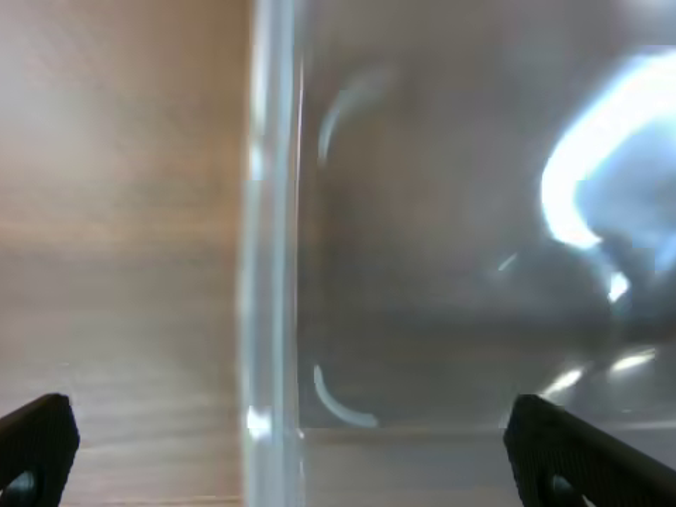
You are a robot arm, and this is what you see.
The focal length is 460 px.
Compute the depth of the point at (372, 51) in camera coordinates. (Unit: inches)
6.1 inches or so.
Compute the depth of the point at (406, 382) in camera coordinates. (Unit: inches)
7.7 inches or so.
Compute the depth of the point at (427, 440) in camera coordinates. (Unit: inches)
8.1 inches or so.
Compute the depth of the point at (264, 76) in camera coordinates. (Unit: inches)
6.0 inches or so.
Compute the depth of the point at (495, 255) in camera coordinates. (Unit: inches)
7.2 inches or so.
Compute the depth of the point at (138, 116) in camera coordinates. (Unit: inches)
5.9 inches or so.
